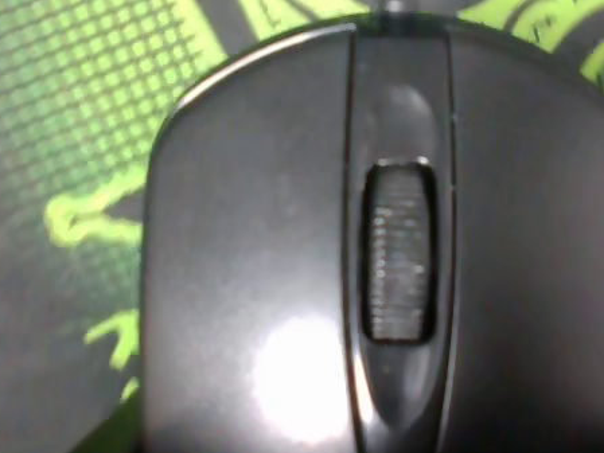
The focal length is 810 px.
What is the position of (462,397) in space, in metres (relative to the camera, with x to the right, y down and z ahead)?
(0.017, 0.019, 0.088)

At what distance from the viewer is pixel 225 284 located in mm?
91

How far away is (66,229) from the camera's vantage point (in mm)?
174

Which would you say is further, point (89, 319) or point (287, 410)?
point (89, 319)

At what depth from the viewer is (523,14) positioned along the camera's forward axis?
0.581 feet

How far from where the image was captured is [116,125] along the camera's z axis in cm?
17.2

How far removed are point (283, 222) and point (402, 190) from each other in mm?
14

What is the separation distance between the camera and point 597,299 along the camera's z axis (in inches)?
3.57

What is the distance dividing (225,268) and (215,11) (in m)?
0.09

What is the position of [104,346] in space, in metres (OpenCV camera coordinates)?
(-0.043, 0.026, 0.180)

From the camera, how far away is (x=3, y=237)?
0.569ft

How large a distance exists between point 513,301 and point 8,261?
120 mm

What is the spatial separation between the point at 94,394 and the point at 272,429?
0.338 feet

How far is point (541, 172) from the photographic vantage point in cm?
9.1

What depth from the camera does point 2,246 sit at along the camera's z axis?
17.4 centimetres

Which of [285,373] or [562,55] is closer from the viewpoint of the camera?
[285,373]

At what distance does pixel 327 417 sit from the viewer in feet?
0.29

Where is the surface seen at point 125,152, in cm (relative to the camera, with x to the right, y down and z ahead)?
(-3.6, -1.5, 17.3)

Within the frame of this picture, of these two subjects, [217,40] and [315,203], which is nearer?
[315,203]

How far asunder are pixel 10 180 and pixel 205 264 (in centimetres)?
9.5
